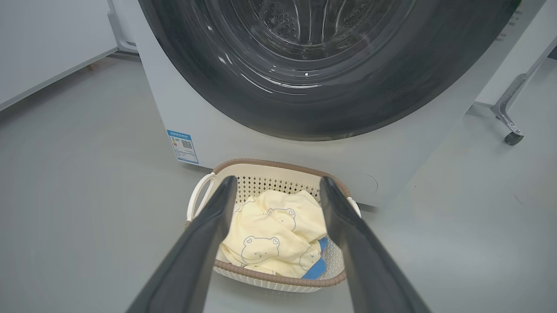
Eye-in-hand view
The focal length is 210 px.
What's the depth of the label at (x=182, y=146) in this frame? No need to be exact.
=> Approximately 22 inches
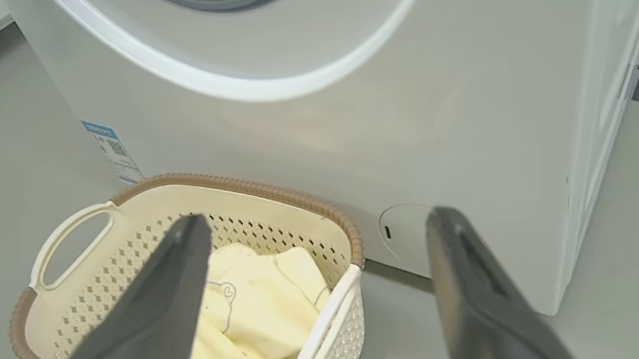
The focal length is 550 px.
What's the depth of the spot at pixel (x=214, y=185) in this frame? No need to be exact.
=> Approximately 22 inches
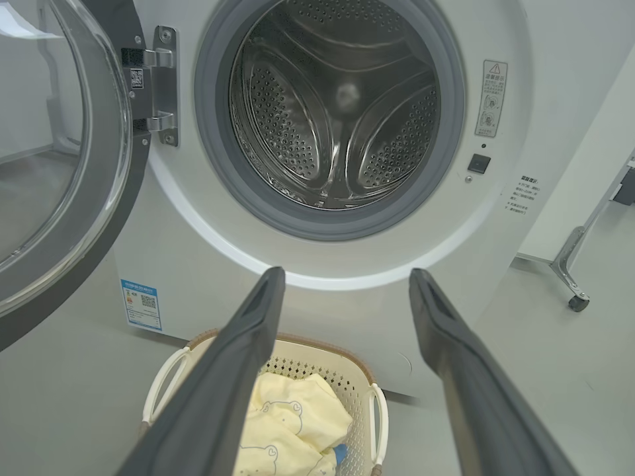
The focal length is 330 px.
What's the depth of the spot at pixel (x=493, y=134) in this frame? No need to be exact.
=> Approximately 14 inches
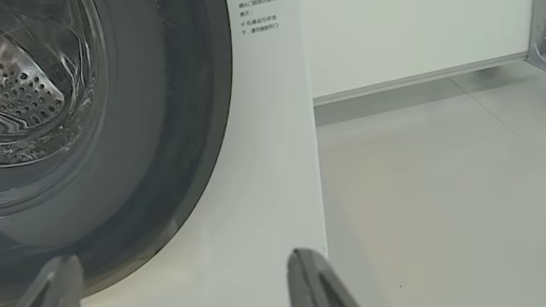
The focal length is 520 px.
What's the depth of the spot at pixel (x=361, y=234) in this frame? No need to be exact.
=> Approximately 34 inches
